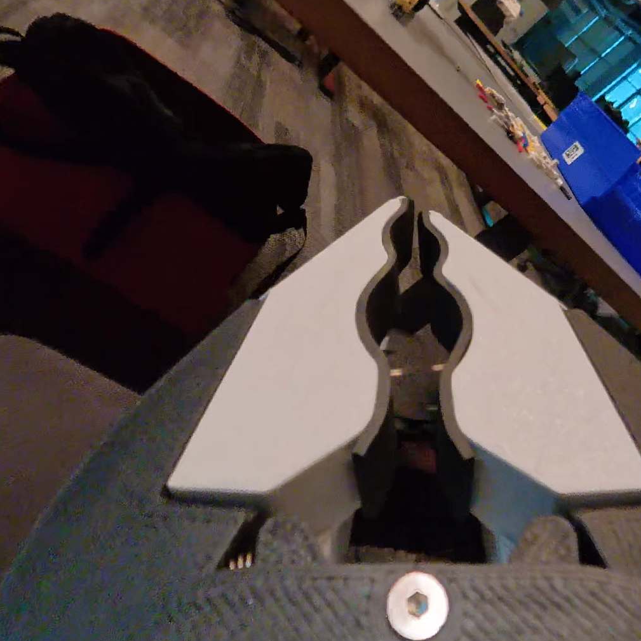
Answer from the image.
Let me know whether the spot at pixel (607,625) is farther from the camera than 3cm. Return JSON. Answer: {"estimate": true}
Let me know whether the spot at pixel (278,252) is farther from the camera than 210cm. Return JSON. Answer: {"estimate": false}
Let me know whether the spot at pixel (110,26) is farther from the camera than 200cm. Return JSON. Answer: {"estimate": false}
Let me know whether the spot at pixel (500,406) is farther from the camera than 3cm. Return JSON. Answer: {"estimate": true}
Let me know whether the spot at pixel (102,10) is farther from the camera than 100cm. Return JSON. Answer: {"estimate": true}
